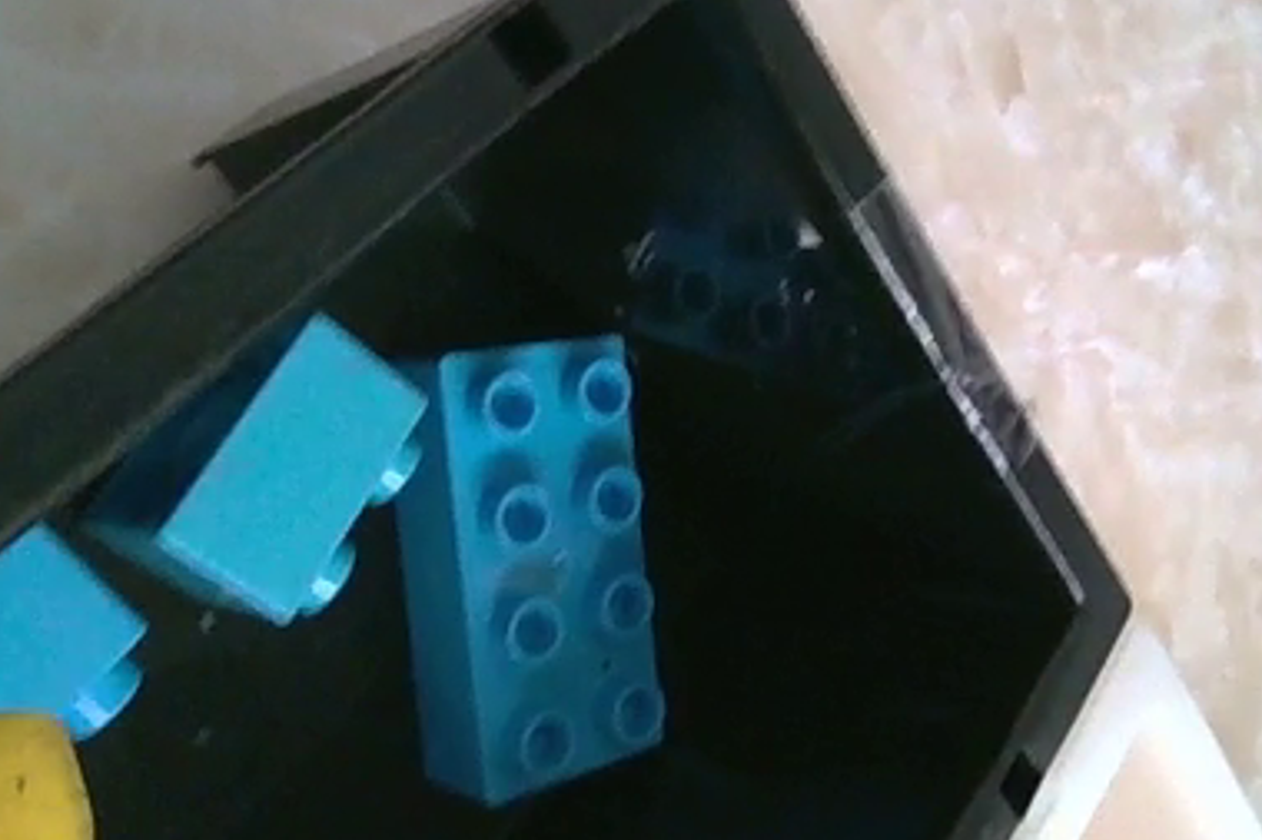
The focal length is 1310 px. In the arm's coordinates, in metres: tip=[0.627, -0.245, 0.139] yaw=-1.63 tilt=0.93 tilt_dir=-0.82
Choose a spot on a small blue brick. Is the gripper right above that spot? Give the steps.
Small blue brick: at (240, 499)
Spot straight below the gripper: (178, 662)
Error right in the picture ≈ -0.006 m (measured in the arm's xy plane; from this camera angle, the point appears right of the landing spot)
Error up in the picture ≈ 0.021 m
Picture right, in the arm's axes = (cos(yaw), sin(yaw)) = (cos(-1.63), sin(-1.63)) = (-0.059, -0.998)
Picture up, in the arm's axes = (-sin(yaw), cos(yaw)) = (0.998, -0.059)
Move = error right × picture right + error up × picture up = -0.006 × (-0.059, -0.998) + 0.021 × (0.998, -0.059) = (0.021, 0.005) m
New position = tip + move = (0.627, -0.245) + (0.021, 0.005) = (0.648, -0.240) m
Length of the move = √(0.021² + 0.005²) = 0.022 m
Lined up (within 0.02 m)? 0.022 ≥ 0.02, so no
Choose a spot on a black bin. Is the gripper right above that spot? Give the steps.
Black bin: at (632, 154)
Spot straight below the gripper: (178, 662)
Error right in the picture ≈ 0.036 m
Error up in the picture ≈ 0.066 m
Picture right, in the arm's axes = (cos(yaw), sin(yaw)) = (cos(-1.63), sin(-1.63)) = (-0.059, -0.998)
Picture up, in the arm's axes = (-sin(yaw), cos(yaw)) = (0.998, -0.059)
Move = error right × picture right + error up × picture up = 0.036 × (-0.059, -0.998) + 0.066 × (0.998, -0.059) = (0.064, -0.040) m
New position = tip + move = (0.627, -0.245) + (0.064, -0.040) = (0.691, -0.285) m
Length of the move = √(0.064² + (-0.040)²) = 0.075 m
Lined up (within 0.02 m)? 0.075 ≥ 0.02, so no
